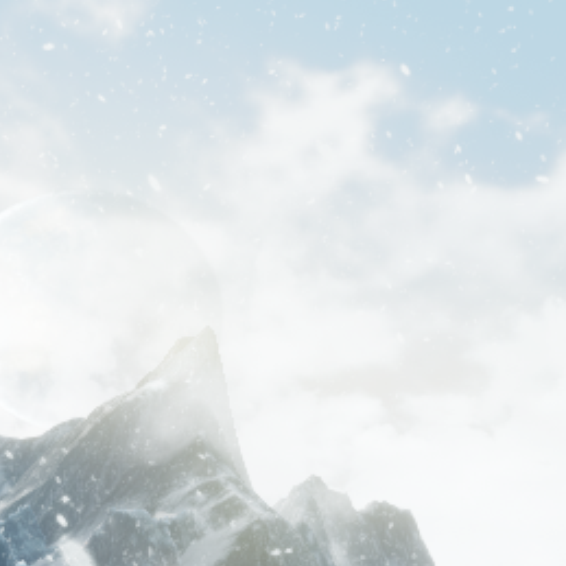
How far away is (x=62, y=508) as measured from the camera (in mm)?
54813

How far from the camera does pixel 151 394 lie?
224 ft

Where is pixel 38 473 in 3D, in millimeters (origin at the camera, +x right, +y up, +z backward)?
(-21513, -17299, -59657)

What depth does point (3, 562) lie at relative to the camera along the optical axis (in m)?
47.2

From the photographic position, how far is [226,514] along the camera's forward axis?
1923 inches

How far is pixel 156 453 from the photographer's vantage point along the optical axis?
60.7 m

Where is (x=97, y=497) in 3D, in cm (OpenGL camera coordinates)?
(-1535, -1823, -5590)

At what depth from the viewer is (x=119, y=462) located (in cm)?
5945

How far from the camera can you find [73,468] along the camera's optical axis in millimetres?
58416

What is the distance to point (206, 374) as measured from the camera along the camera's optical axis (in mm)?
71929

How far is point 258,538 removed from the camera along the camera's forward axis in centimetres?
4292
